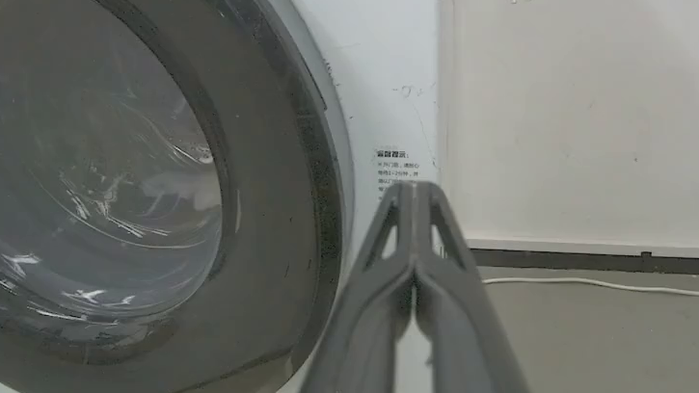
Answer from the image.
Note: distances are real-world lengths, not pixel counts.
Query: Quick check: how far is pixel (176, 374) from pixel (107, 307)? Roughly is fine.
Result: 4 inches.
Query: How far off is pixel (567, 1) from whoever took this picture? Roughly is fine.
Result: 30 inches.
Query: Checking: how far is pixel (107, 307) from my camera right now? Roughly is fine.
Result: 18 inches.
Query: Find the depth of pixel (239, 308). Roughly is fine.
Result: 15 inches.
